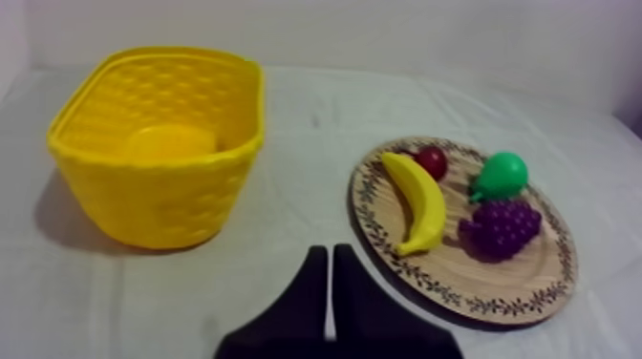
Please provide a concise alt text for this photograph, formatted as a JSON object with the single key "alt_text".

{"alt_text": "A yellow basket beside a round board holding toy fruit, with dark gripper fingers in the foreground."}

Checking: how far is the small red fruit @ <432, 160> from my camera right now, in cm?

45.2 centimetres

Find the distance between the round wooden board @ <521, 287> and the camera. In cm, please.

35.7 centimetres

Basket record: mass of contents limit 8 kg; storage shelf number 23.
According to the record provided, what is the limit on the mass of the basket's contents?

8 kg

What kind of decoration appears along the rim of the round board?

A dark leafy vine pattern

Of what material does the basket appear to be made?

Plastic

